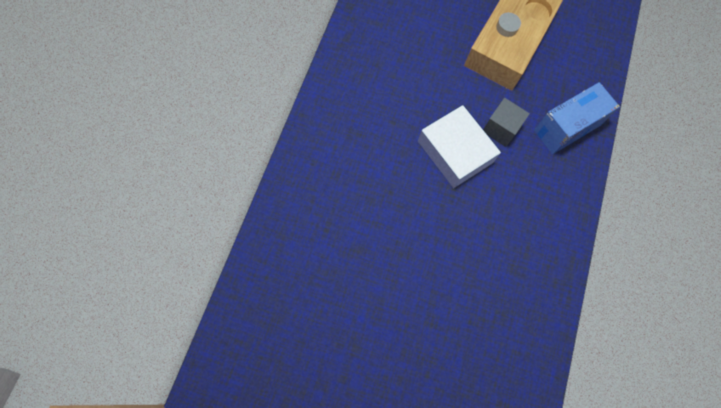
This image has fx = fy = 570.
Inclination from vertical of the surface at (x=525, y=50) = 90 degrees
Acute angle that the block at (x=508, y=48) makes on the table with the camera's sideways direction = 60 degrees
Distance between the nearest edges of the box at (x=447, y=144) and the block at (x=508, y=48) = 9.6 centimetres
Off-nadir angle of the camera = 20 degrees
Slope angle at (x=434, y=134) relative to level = 0 degrees
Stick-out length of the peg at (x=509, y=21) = 1.6 centimetres
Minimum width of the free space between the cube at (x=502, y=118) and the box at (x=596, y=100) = 2.4 centimetres
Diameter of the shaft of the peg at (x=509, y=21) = 3.7 centimetres
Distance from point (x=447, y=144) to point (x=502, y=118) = 10.0 centimetres
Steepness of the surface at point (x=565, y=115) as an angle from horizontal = 0 degrees
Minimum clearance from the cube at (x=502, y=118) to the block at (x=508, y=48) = 5.1 centimetres
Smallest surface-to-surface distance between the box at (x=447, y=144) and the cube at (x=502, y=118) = 1.9 centimetres
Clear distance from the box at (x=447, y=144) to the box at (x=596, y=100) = 9.5 centimetres
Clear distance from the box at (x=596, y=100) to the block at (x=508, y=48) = 7.9 centimetres
